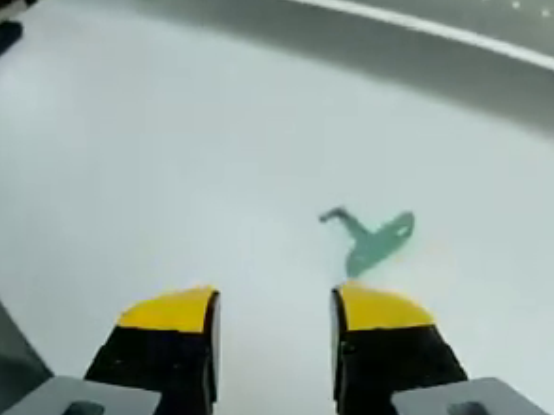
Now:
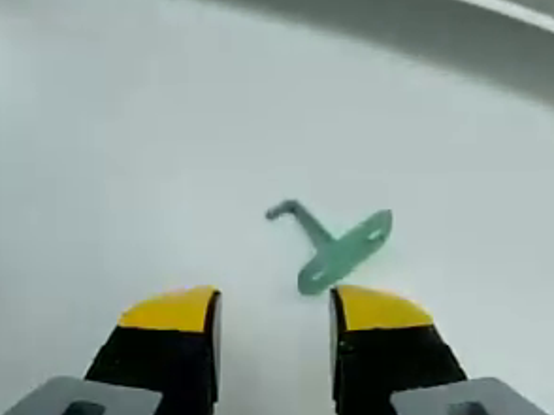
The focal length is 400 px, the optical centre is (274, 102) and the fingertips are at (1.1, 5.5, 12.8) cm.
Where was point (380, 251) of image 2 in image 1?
[404, 244]
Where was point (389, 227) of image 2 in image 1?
[412, 226]
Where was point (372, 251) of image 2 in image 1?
[397, 243]
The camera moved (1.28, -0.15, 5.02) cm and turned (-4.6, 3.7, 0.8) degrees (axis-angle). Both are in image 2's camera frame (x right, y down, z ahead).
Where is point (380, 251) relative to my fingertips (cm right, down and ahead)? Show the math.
Same point in image 1: (404, 244)
Lens distortion: too large to triangulate
Estimated depth ≈ 15.0 cm
Right of the camera ≈ 4.3 cm
Down from the camera ≈ 6.0 cm
From the fingertips = (right, down, depth) - fingertips = (4.3, 6.0, 15.0) - (1.1, 5.5, 12.8) = (3.2, 0.5, 2.2) cm
Between the fingers? no
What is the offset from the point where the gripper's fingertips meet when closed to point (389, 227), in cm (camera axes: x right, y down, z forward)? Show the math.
Same point in image 1: (412, 226)
Lens distortion: too large to triangulate
Estimated depth ≈ 14.3 cm
Right of the camera ≈ 4.4 cm
Down from the camera ≈ 4.8 cm
From the fingertips = (right, down, depth) - fingertips = (4.4, 4.8, 14.3) - (1.1, 5.5, 12.8) = (3.3, -0.7, 1.5) cm
Between the fingers? no
